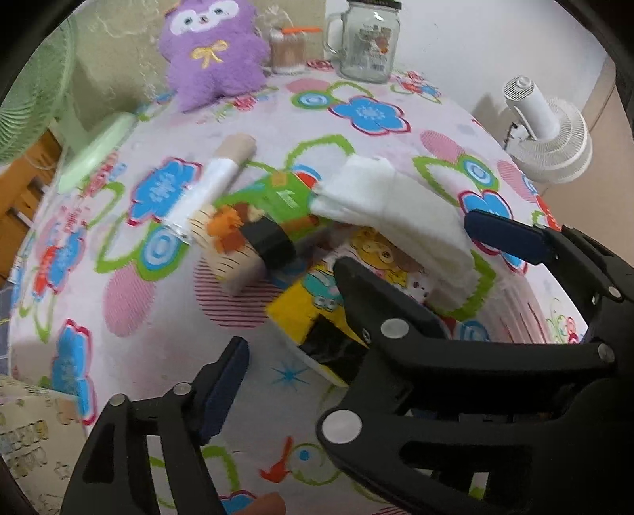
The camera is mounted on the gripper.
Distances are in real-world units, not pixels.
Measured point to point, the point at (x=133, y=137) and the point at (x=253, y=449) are 37.2 cm apart.
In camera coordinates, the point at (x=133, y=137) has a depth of 21.6 cm.
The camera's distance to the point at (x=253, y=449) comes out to 10.0 cm.
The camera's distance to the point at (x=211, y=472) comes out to 9.1 cm.
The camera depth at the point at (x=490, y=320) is 12.7 cm.
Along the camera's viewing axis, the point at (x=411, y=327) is 5.9 cm out.
